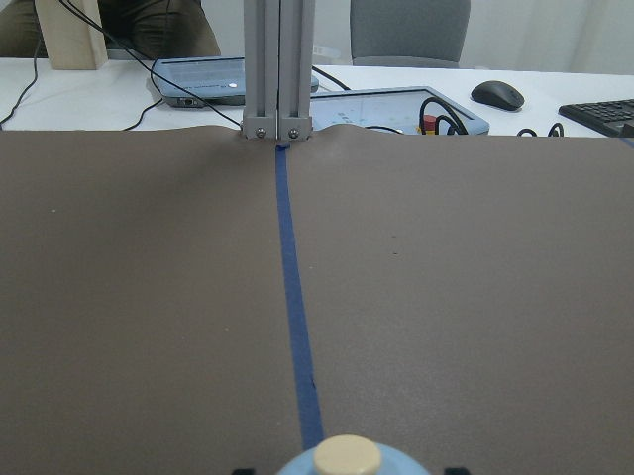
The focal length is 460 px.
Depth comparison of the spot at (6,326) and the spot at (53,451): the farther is the spot at (6,326).
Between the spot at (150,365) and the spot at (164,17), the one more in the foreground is the spot at (150,365).
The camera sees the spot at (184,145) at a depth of 44.1 cm.
